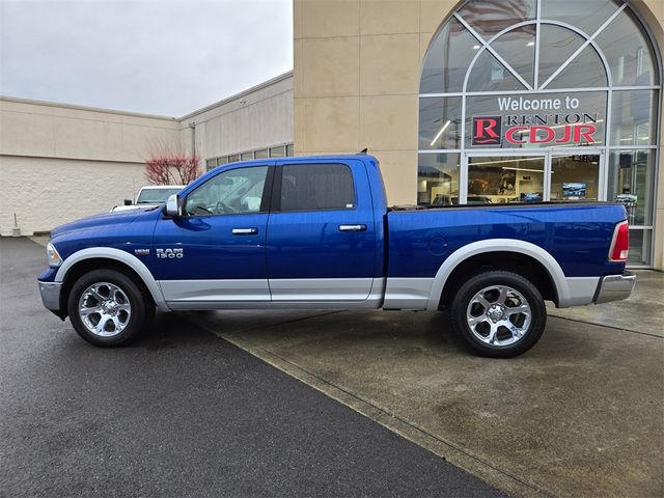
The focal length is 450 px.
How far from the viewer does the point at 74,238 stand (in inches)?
186

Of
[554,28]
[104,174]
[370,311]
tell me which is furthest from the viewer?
[104,174]

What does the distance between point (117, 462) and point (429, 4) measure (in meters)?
9.86

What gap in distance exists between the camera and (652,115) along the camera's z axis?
9.34 meters

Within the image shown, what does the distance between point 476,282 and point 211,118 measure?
21000mm

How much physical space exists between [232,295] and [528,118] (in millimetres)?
7859

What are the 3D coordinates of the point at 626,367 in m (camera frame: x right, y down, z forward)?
(2.72, 1.10, 4.15)

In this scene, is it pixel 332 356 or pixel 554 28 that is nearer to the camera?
pixel 332 356

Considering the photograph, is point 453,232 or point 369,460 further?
point 453,232

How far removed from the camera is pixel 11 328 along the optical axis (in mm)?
5738

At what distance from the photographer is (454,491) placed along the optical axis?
2.48 meters

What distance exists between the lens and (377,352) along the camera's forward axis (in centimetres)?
465

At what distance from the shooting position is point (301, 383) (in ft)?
12.7

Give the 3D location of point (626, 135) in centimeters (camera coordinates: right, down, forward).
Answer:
(616, -238, 939)

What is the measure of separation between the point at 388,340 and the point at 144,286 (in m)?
2.73

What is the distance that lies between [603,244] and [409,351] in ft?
6.88

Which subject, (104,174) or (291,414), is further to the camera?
(104,174)

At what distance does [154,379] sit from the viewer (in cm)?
402

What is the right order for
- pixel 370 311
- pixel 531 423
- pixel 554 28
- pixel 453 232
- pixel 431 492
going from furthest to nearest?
pixel 554 28
pixel 370 311
pixel 453 232
pixel 531 423
pixel 431 492

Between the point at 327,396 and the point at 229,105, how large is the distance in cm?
1993

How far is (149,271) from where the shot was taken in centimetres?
466

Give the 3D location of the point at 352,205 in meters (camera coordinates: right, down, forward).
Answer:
(0.21, -0.44, 4.55)

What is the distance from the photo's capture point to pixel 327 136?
32.7 feet
